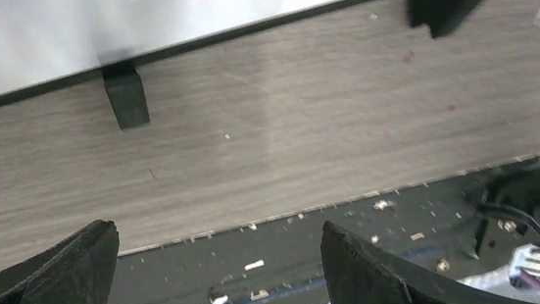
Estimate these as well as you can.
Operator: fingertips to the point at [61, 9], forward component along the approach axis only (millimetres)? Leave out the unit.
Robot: 30
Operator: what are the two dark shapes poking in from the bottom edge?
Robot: they look like the fingers of the gripper the camera is mounted on.
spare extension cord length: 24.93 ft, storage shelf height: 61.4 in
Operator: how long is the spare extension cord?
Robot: 24.93 ft
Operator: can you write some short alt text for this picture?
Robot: a gripper's view of a grey wood-look surface with a white panel above it and a dark, debris-strewn strip below.
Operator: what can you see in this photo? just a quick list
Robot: wood-look surface, white panel, black legs, gripper fingers, cables, scattered debris
